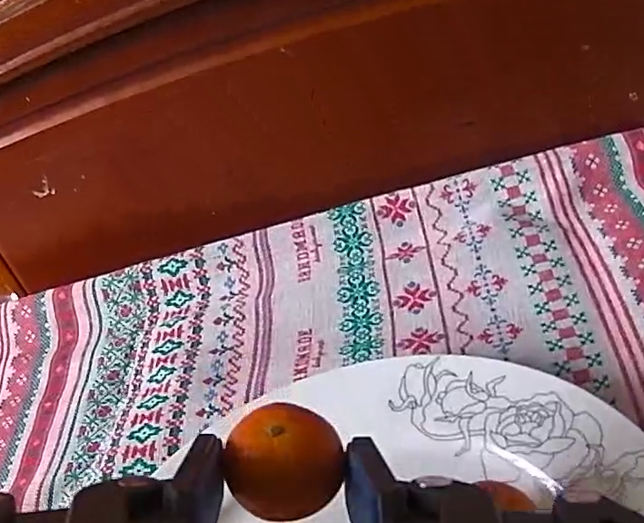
### Give the depth of pixel (142, 238) relative to the camera. Roughly is fine.
15in.

### Please report the distance between the lens and pixel (473, 72). Roughly is fine.
Looks like 12in.

### Figure out the depth difference between pixel (348, 59) and the closer pixel (450, 384)
Roughly is fine.
Roughly 3in.

### What's the distance to pixel (4, 185) from the camera position? Roughly is fine.
Approximately 14in.

